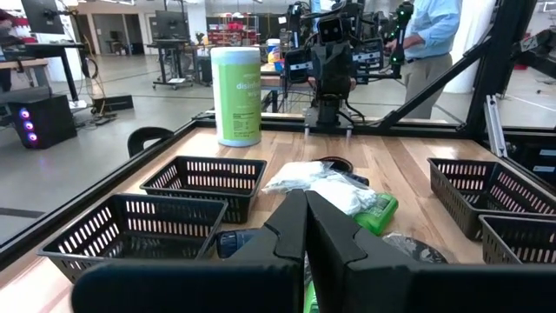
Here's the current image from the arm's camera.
Q: Need depth of the green tube located at <380, 213> from the camera. Measure in cm.
A: 37.5
Q: what is distance between the point at <447, 287> and the point at <39, 274>
Measure in cm.
A: 41.5
Q: Between the point at <105, 249> and the white packet located at <321, 181>, which is further from where the shot was taken?
A: white packet located at <321, 181>
Q: Does the gap between the lens and the point at <447, 287> exceed 2cm?
A: yes
Q: By what amount is the point at <220, 163> deeper than the point at <39, 274> in cm?
A: 17.4
Q: Camera distance of the point at <44, 115> in cm?
A: 294.9
